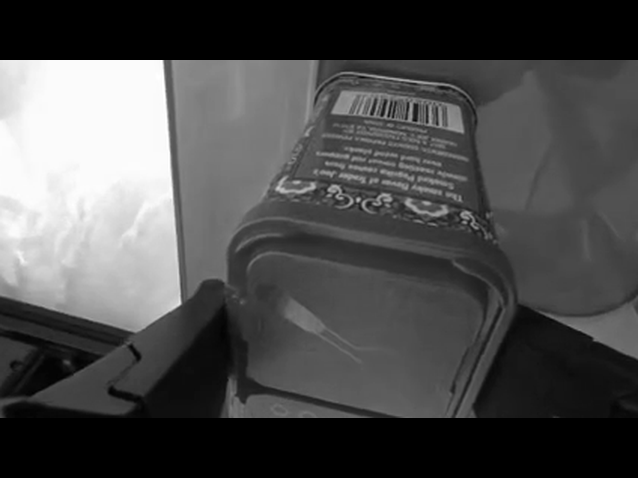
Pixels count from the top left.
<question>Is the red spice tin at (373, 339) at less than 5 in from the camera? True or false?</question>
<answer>true</answer>
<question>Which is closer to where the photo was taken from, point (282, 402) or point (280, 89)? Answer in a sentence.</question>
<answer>Pretty sure it's point (282, 402).</answer>
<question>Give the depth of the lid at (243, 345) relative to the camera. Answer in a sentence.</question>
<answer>The depth is 3.4 in.</answer>
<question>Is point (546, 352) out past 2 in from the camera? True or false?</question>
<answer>true</answer>
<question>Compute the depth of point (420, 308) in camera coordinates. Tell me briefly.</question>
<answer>3.0 in from the camera.</answer>
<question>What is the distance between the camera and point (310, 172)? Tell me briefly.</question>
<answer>Approximately 3.4 in.</answer>
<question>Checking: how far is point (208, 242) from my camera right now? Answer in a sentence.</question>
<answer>That's 8.4 in.</answer>
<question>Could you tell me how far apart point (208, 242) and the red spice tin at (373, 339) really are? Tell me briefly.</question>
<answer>5.8 in</answer>
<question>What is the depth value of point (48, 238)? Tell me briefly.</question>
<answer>Close to 9.1 in.</answer>
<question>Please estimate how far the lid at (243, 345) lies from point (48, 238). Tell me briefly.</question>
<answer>About 7.4 in apart.</answer>
